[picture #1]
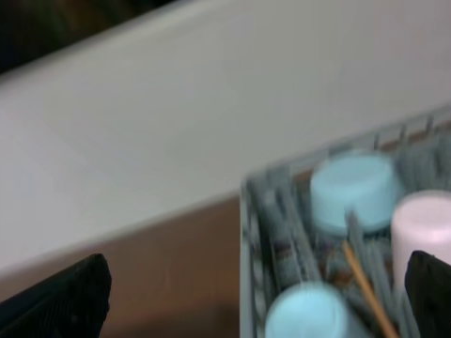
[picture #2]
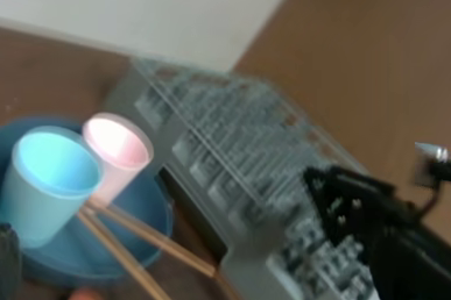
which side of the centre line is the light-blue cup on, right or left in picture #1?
right

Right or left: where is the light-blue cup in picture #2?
left

